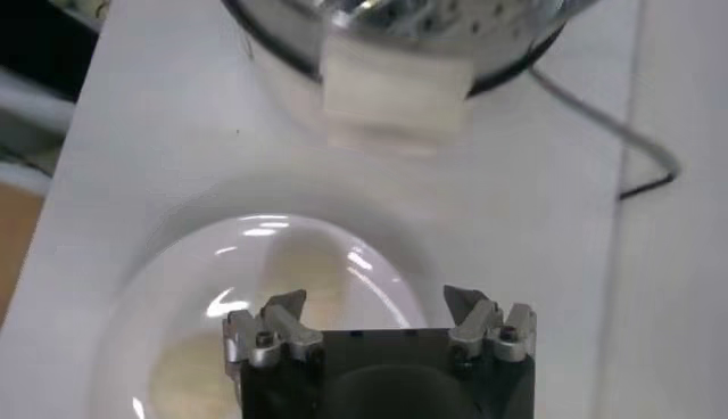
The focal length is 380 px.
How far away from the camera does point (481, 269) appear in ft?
1.355

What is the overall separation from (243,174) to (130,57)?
17.2 cm

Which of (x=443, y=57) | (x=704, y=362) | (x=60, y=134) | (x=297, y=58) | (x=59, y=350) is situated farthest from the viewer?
(x=60, y=134)

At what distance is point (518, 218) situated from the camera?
0.425m

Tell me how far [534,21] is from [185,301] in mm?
363

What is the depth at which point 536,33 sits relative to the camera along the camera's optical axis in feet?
0.690

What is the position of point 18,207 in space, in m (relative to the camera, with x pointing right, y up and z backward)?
(-1.014, 0.018, -1.086)

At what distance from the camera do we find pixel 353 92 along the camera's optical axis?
215 millimetres

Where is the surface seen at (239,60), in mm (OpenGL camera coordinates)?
(-139, 165, -405)

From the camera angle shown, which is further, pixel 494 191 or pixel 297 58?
pixel 494 191

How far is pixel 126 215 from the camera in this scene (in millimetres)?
374

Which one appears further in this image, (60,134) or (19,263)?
(19,263)

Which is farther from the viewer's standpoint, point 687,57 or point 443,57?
point 687,57

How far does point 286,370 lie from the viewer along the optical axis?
5.68 inches

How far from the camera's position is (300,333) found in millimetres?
160

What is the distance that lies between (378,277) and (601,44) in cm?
39.7

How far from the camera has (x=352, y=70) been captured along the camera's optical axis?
0.209m

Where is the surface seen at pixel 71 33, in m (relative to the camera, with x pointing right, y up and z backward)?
(-0.603, 0.365, -0.760)

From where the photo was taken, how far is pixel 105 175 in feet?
1.233

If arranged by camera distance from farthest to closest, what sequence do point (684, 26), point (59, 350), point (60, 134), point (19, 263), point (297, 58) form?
point (19, 263) → point (60, 134) → point (684, 26) → point (59, 350) → point (297, 58)

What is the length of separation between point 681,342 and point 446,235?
11.97 inches

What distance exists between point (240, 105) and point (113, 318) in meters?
0.239

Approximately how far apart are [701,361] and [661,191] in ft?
0.654
